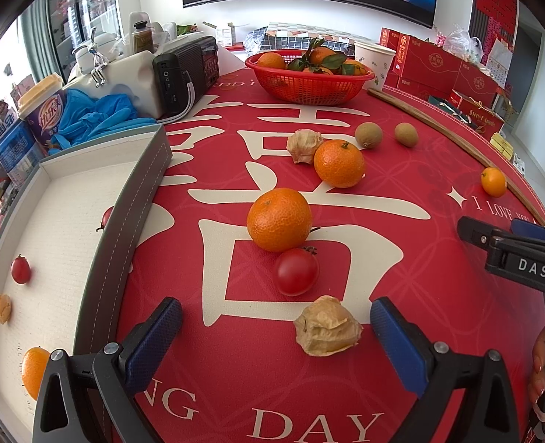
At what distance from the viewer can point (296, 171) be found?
6.73 inches

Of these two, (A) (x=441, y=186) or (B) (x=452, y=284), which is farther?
(A) (x=441, y=186)

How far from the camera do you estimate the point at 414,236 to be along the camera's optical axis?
0.133 m

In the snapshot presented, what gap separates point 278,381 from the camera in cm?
8.6

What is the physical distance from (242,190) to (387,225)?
0.103 m

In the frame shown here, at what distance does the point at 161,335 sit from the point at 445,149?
32.2 cm

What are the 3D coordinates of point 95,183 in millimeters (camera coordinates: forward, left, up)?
(168, 171, 40)

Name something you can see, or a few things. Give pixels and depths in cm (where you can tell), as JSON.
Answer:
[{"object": "radio", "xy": [187, 78], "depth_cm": 20.1}, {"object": "grey-walled white tray", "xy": [123, 220], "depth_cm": 11.3}, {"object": "orange", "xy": [35, 365]}, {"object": "cherry tomato", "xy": [21, 270]}, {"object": "mandarin", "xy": [280, 220], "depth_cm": 11.0}, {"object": "papery husk fruit", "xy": [327, 326], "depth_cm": 8.1}]

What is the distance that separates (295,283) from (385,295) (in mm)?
54

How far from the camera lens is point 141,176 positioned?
133mm

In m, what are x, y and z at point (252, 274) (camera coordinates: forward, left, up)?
(0.120, 0.011, -0.029)

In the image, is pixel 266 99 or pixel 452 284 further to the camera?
pixel 266 99

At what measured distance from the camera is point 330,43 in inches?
40.88

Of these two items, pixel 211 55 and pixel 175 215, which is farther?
pixel 211 55

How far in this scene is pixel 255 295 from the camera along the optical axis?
0.113 meters

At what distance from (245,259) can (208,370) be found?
64mm

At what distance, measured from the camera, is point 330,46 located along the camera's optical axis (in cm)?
105.4

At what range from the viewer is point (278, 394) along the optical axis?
0.269 ft
